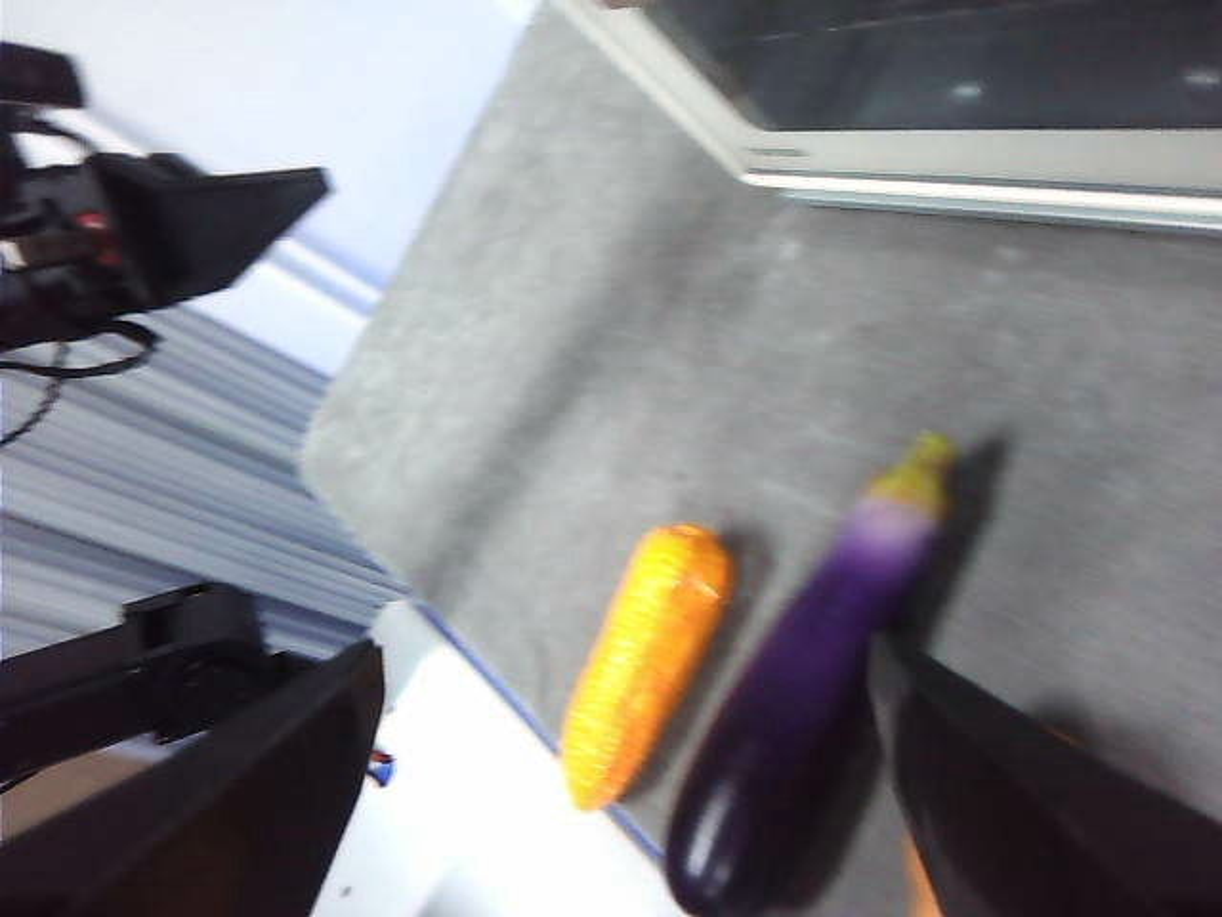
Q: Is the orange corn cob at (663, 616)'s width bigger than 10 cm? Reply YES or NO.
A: NO
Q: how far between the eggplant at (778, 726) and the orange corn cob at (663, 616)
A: ~7.7 cm
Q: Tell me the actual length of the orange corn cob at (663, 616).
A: ~13.6 cm
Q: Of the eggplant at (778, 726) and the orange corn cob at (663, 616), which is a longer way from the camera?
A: The orange corn cob
